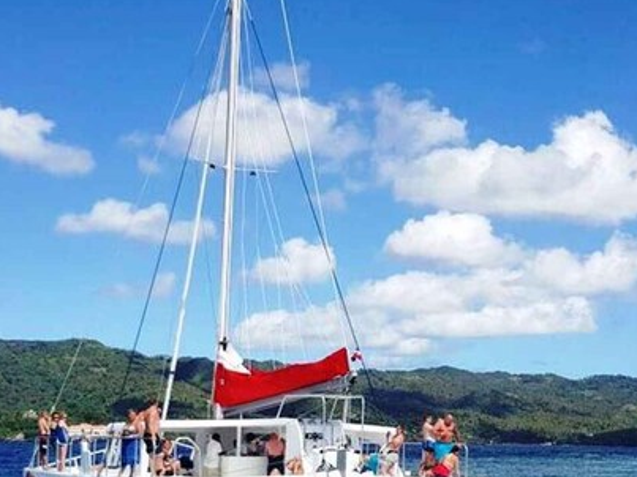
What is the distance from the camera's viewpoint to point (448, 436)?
1953 centimetres

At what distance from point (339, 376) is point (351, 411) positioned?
136 inches

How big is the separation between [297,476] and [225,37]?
9767 millimetres

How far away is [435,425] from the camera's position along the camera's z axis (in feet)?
63.8

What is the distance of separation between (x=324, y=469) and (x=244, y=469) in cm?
258

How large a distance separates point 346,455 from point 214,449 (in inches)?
144

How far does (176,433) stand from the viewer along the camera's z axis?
1948cm

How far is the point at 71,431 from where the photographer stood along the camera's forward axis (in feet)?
73.4

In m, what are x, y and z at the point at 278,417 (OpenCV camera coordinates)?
(-0.71, 3.26, 19.45)

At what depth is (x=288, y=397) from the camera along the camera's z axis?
1836 cm

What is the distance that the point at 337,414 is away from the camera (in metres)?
20.0

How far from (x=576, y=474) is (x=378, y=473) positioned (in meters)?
47.7

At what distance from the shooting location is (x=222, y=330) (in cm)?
2049

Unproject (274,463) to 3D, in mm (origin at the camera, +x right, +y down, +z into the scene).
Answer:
(-755, 3887, 18475)

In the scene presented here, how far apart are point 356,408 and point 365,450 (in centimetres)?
100

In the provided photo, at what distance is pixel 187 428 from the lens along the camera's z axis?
1872cm

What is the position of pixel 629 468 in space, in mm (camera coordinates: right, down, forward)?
(22719, 16822, 77353)

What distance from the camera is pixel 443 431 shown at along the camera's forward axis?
63.8 feet
